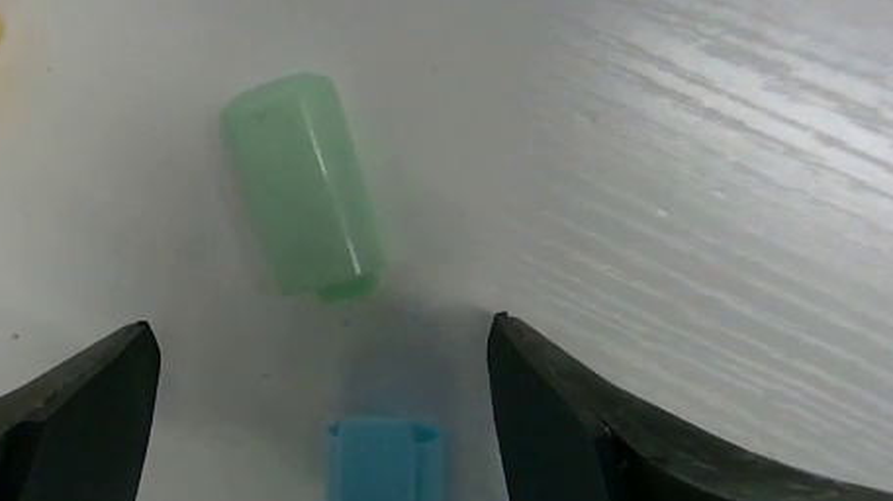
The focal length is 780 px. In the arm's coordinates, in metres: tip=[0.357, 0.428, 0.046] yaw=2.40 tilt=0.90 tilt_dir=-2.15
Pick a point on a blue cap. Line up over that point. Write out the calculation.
Blue cap: pixel (386, 482)
Where the gripper would land: (335, 331)
Offset right in the picture ≈ 0.012 m
Offset up in the picture ≈ -0.027 m
Picture right, in the arm's axes = (cos(yaw), sin(yaw)) = (cos(2.40), sin(2.40)) = (-0.737, 0.675)
Picture up, in the arm's axes = (-sin(yaw), cos(yaw)) = (-0.675, -0.737)
Move = offset right × picture right + offset up × picture up = 0.012 × (-0.737, 0.675) + (-0.027) × (-0.675, -0.737) = (0.009, 0.028) m
Target = tip + move = (0.357, 0.428) + (0.009, 0.028) = (0.366, 0.456) m
Distance to move = √(0.009² + 0.028²) = 0.029 m
Lined up already (within 0.02 m)? 0.029 ≥ 0.02, so no
